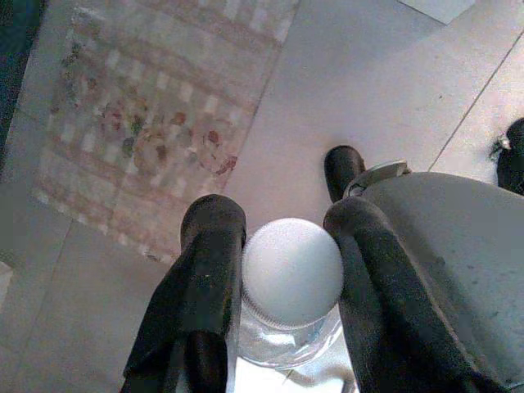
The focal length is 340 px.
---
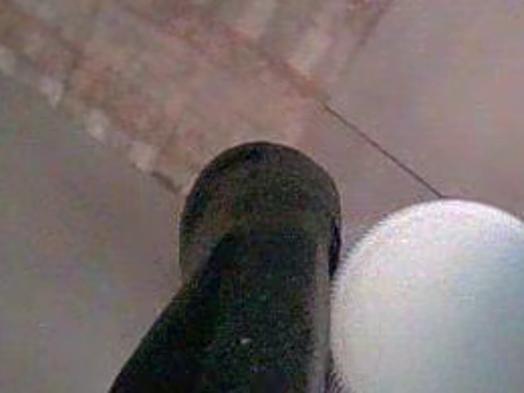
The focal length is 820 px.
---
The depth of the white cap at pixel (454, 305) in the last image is 7.9 cm.
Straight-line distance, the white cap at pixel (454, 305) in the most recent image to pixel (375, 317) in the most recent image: 0.8 cm.
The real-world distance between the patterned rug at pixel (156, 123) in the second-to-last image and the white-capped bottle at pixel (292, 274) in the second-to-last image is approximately 62.3 cm.
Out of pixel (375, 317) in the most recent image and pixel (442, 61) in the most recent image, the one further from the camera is pixel (442, 61) in the most recent image.
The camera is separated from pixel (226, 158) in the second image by 10.4 cm.
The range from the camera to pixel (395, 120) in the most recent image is 64.5 cm.
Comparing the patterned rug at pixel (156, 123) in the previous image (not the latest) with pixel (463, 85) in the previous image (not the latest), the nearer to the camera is pixel (463, 85) in the previous image (not the latest).
